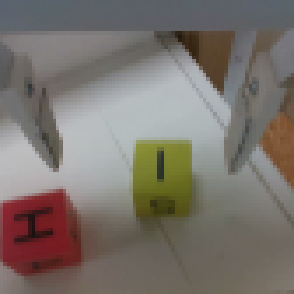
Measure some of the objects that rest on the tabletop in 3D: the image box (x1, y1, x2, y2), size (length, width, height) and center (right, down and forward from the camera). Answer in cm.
1. yellow letter block: [133, 140, 192, 217], [3.6, 3.2, 3.7], [1.0, 2.1, 22.2] cm

